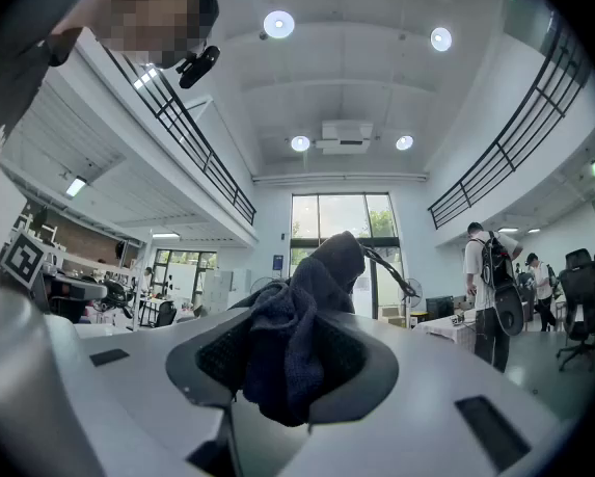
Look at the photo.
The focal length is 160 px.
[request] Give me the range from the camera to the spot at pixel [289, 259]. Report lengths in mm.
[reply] About 4667 mm from the camera.
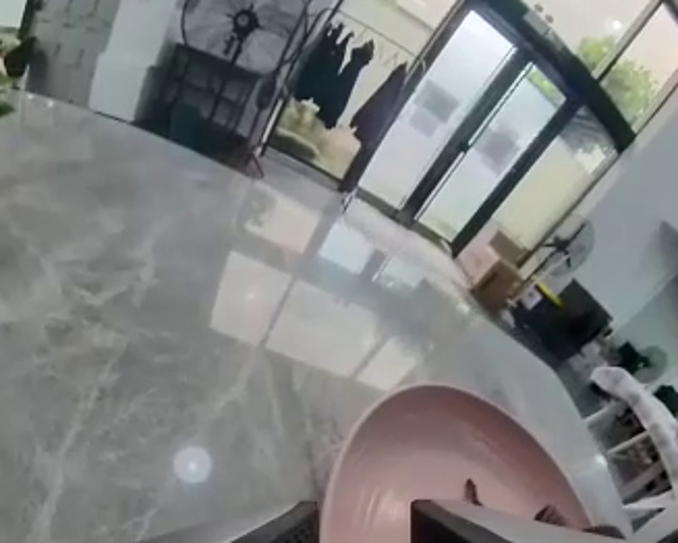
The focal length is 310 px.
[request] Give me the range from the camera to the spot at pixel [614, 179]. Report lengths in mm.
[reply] About 3101 mm from the camera.
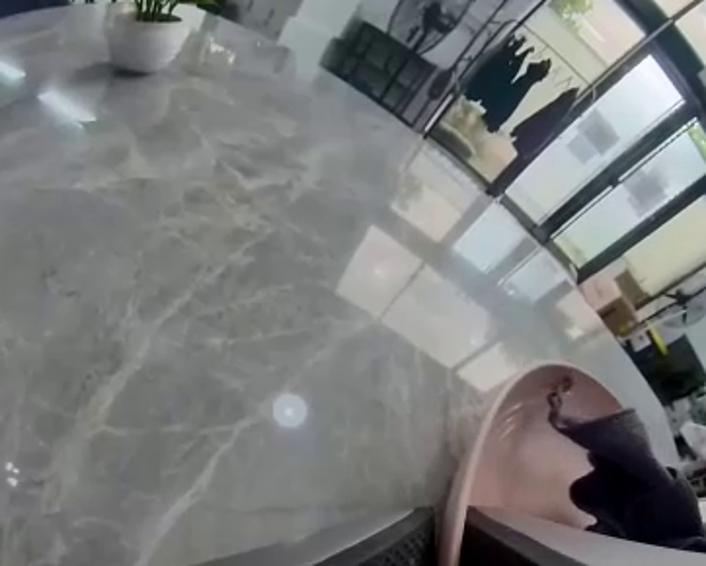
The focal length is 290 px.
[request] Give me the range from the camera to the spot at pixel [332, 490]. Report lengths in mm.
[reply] About 88 mm from the camera.
